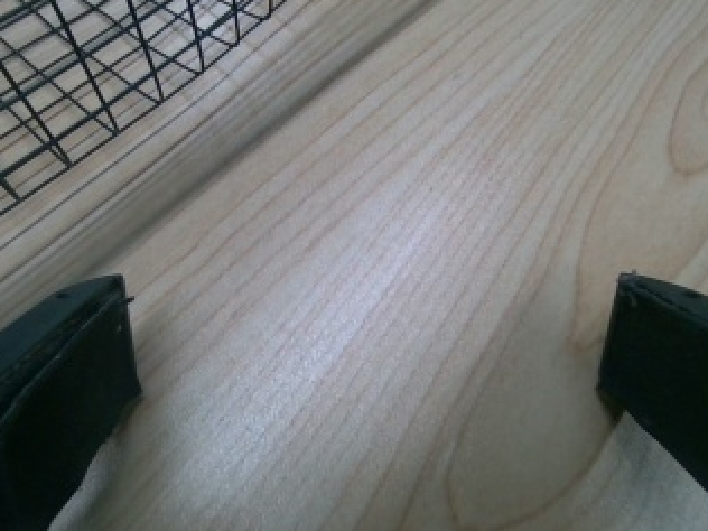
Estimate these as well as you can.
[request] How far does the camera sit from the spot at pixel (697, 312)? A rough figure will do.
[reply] 7 centimeters
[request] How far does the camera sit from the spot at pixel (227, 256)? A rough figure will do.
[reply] 11 centimeters
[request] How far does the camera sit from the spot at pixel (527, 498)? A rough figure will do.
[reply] 9 centimeters
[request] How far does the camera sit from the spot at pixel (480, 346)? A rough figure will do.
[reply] 10 centimeters
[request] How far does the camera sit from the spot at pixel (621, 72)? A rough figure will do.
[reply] 14 centimeters
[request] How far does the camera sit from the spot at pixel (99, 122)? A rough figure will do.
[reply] 12 centimeters
